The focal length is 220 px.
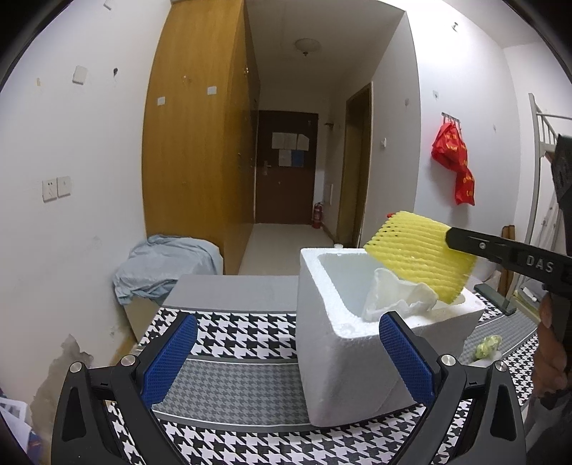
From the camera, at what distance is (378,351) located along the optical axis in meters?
0.14

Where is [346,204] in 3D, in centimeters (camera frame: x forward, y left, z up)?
(280.0, -78.4, 59.3)

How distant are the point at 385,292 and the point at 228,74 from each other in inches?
58.45

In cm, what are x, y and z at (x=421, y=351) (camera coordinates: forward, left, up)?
(6.9, -5.4, -4.1)

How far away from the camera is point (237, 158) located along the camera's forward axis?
1789 millimetres

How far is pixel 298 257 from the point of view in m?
2.59

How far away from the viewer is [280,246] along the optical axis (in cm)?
291.3

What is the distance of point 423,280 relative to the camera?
15.8 centimetres

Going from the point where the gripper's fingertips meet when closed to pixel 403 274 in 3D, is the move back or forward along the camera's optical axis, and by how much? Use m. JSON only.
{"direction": "forward", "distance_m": 0.046}

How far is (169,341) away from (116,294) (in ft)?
3.90

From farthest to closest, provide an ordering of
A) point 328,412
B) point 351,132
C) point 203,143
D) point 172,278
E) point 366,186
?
point 351,132 → point 366,186 → point 203,143 → point 172,278 → point 328,412

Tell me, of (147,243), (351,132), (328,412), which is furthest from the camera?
(351,132)

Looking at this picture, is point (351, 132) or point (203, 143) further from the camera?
point (351, 132)

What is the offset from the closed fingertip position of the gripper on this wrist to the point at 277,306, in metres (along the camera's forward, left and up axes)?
(0.306, 0.020, -0.082)

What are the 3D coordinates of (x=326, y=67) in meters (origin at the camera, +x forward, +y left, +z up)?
(2.266, -0.539, 2.536)

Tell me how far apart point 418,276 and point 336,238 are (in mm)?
2911

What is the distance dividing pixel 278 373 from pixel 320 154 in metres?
3.83

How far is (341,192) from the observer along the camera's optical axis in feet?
9.15

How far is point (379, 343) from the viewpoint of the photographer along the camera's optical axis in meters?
0.14

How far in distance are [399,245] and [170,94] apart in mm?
1560

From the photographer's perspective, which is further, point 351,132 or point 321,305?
point 351,132

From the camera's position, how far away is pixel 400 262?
18.2 cm

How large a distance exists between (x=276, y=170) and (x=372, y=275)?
3.65m

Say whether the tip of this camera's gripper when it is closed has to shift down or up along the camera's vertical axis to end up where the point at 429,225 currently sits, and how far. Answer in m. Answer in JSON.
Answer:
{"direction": "up", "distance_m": 0.057}

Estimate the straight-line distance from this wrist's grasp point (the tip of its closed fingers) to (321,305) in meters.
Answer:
0.06

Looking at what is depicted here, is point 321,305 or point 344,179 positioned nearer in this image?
point 321,305

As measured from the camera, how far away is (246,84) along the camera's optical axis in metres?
1.73
